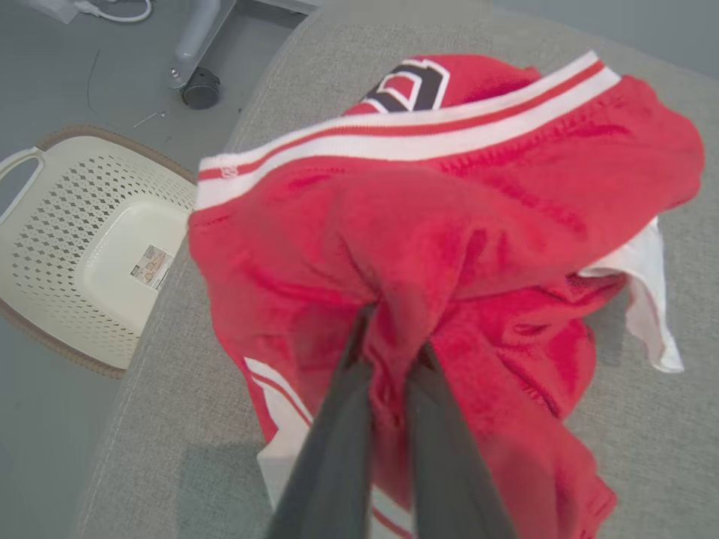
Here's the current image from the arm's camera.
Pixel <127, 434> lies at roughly 19.9 centimetres from the camera.
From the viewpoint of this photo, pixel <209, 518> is 17.7 centimetres away.
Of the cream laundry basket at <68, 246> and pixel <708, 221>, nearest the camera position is pixel <708, 221>.
